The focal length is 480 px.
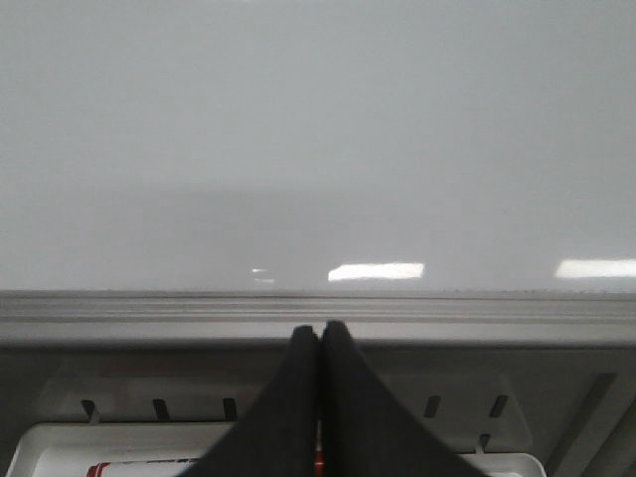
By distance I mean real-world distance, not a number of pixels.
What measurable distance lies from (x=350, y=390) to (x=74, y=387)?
0.24 metres

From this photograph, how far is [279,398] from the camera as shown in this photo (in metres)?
0.08

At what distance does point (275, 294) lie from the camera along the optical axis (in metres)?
0.18

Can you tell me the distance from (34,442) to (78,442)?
0.078ft

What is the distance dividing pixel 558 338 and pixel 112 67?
0.20 m

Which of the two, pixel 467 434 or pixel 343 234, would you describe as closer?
pixel 343 234

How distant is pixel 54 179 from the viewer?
193mm

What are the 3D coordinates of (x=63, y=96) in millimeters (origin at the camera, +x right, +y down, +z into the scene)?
(-102, -52, 193)

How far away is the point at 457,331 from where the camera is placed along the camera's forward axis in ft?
0.59

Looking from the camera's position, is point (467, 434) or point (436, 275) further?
point (467, 434)

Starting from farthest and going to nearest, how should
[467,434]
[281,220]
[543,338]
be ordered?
[467,434], [281,220], [543,338]

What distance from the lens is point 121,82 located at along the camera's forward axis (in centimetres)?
19.5

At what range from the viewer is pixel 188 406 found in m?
0.29

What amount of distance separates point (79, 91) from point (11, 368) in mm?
115

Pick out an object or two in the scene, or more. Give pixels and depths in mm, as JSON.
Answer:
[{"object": "strip", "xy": [318, 307], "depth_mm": 183}, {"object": "whiteboard", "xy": [318, 139], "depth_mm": 202}, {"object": "tray", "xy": [90, 448], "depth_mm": 293}]

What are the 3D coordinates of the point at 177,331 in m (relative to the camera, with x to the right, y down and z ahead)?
(-0.052, 0.037, 0.177)

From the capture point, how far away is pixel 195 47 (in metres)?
0.20

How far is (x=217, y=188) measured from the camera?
0.20 metres
